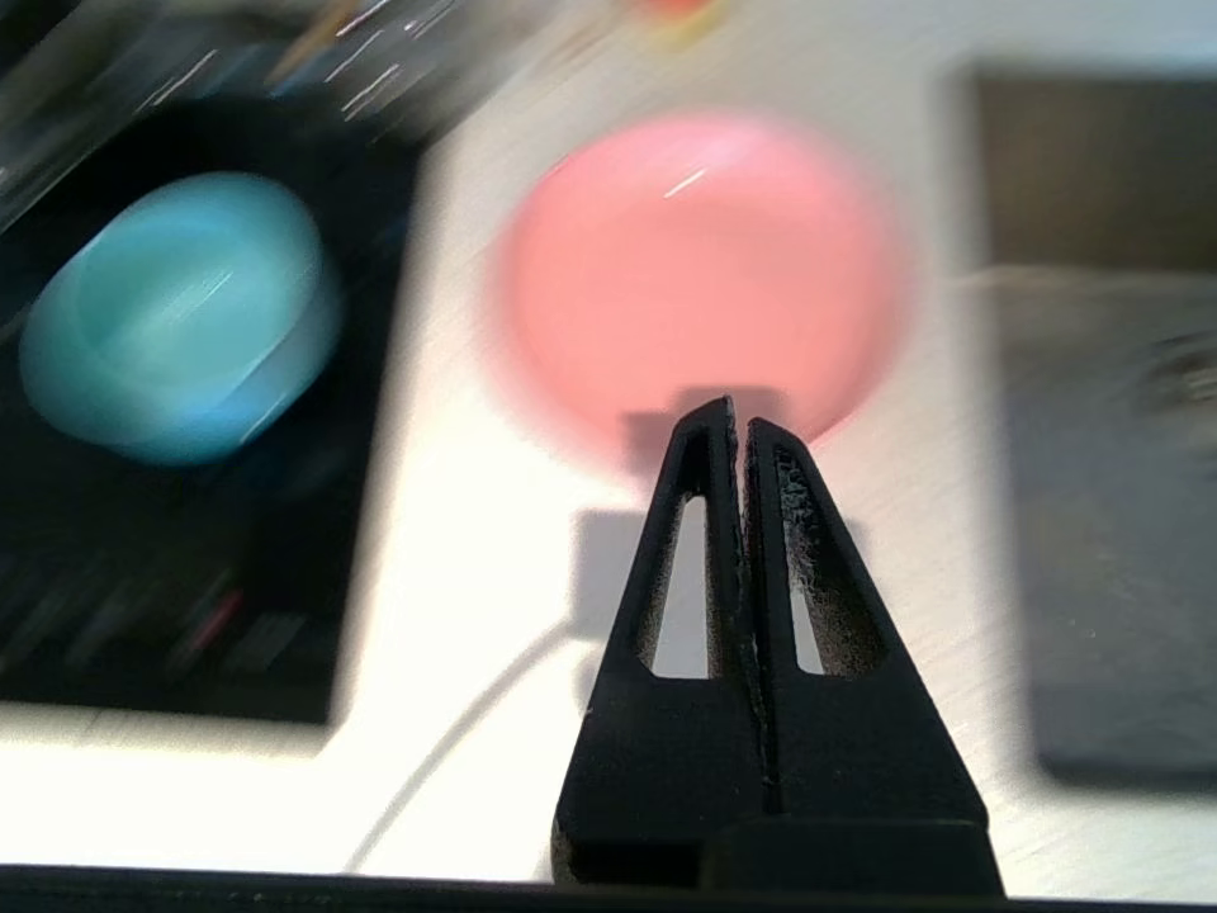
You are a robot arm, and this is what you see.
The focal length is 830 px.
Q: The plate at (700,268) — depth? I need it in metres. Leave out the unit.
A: 0.430
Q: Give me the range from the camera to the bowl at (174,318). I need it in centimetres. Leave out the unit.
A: 38.0
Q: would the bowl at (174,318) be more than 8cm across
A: yes
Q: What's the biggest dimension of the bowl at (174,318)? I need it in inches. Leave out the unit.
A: 6.6
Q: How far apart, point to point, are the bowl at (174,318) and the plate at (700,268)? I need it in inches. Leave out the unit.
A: 10.0
